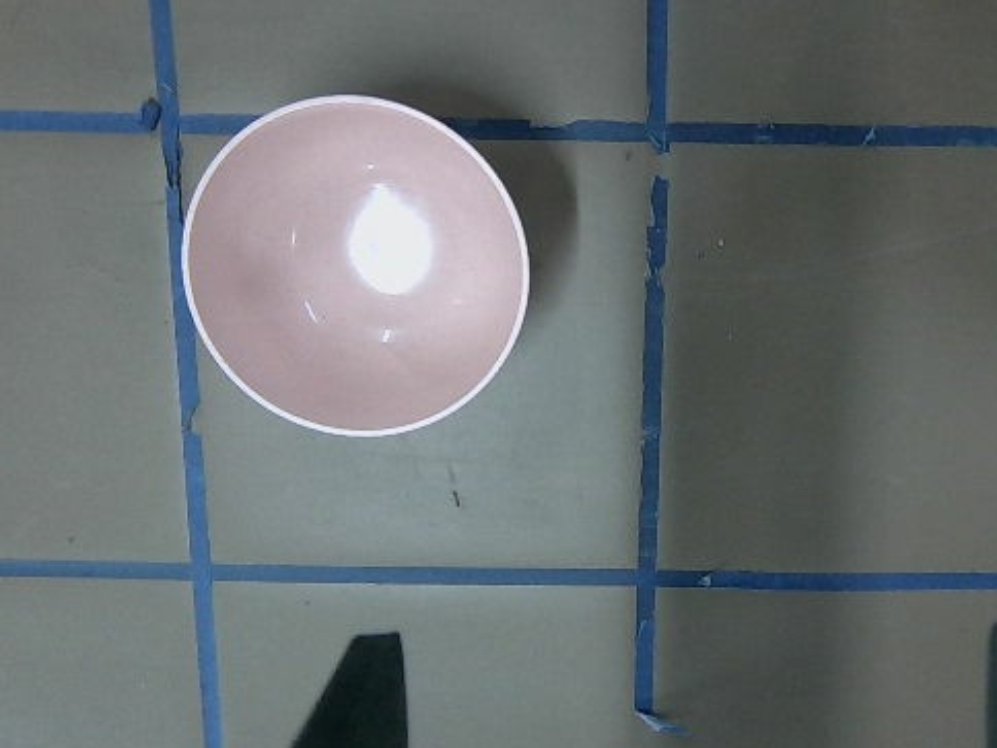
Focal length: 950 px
* **the pink bowl @ [355, 248] width:** 0.149 m
